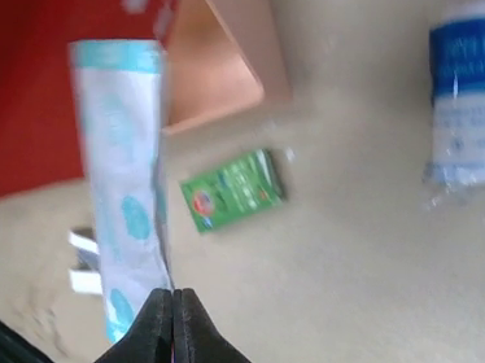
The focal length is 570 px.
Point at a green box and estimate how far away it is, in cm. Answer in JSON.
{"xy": [235, 192], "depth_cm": 33.1}
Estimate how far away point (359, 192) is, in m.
0.314
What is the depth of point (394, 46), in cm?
29.2
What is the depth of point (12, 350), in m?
0.478
